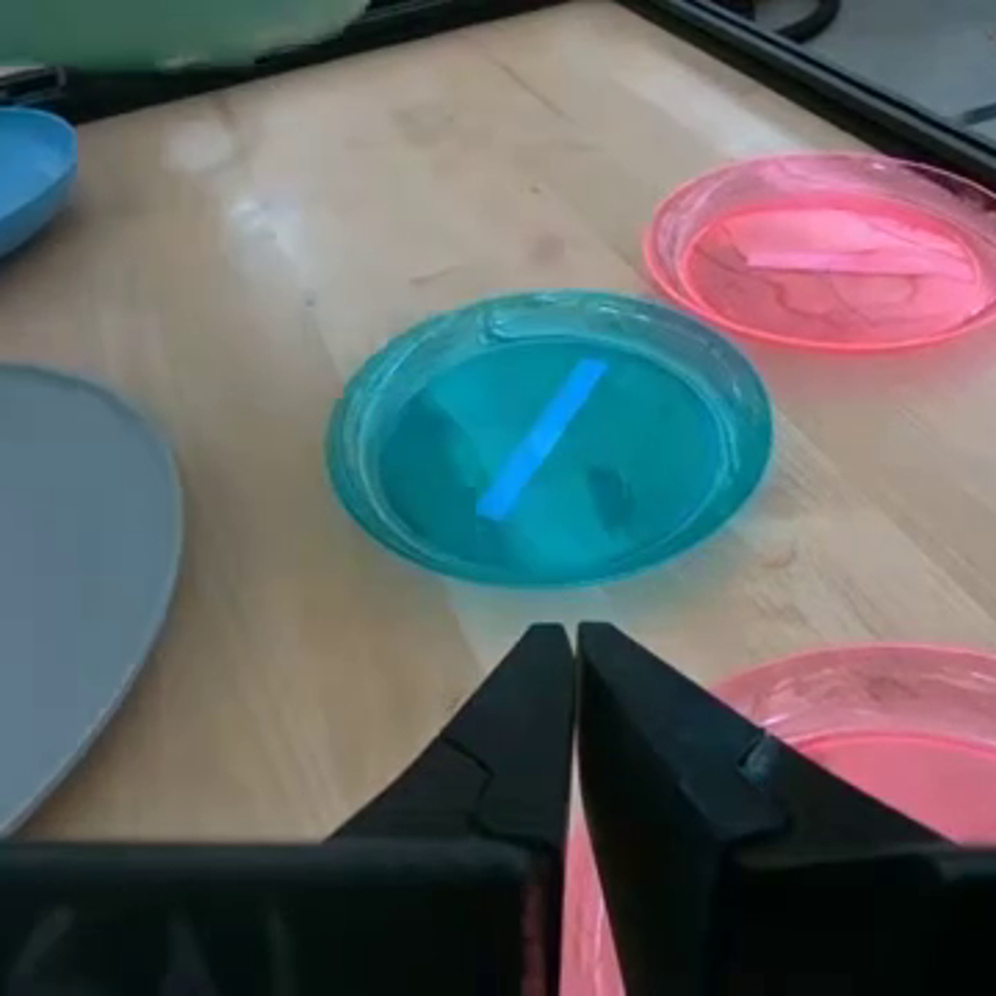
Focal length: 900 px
is the robot's gripper to the right of the teal plate at (421, 444)? Return a boolean.

true

Is the pink plate at (947, 762) farther from the camera than the teal plate at (421, 444)? Answer farther if so, closer if not.

closer

Does the pink plate at (947, 762) appear to the left or to the right of the teal plate at (421, 444) in the frame?

right

As seen in the frame, should the teal plate at (421, 444) be carried up or down to reach the pink plate at (947, 762)?

down

